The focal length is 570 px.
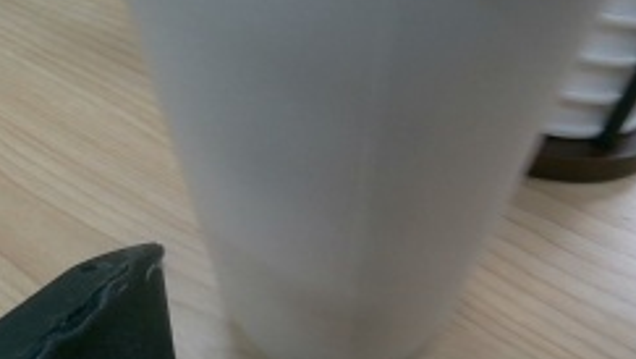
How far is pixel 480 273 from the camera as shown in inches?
6.26

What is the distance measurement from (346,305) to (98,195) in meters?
0.101

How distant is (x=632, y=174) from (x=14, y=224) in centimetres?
20.1

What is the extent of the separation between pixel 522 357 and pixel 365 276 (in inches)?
2.43

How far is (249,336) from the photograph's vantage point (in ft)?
0.457

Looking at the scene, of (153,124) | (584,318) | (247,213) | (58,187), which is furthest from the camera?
(153,124)

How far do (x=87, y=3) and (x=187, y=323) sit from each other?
0.185m

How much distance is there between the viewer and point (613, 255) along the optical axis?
6.52 inches

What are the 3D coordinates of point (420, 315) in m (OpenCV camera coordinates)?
(0.022, 0.030, 0.121)

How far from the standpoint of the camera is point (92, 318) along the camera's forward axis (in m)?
0.072

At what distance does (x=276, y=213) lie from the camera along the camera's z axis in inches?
3.77

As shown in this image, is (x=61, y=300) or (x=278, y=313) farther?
(x=278, y=313)

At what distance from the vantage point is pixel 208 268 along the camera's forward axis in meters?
0.159

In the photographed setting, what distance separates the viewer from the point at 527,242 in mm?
169

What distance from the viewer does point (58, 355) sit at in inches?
2.58

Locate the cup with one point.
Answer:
(354,140)

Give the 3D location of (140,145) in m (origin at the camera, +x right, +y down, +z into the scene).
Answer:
(-0.057, -0.011, 0.199)

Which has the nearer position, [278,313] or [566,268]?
[278,313]
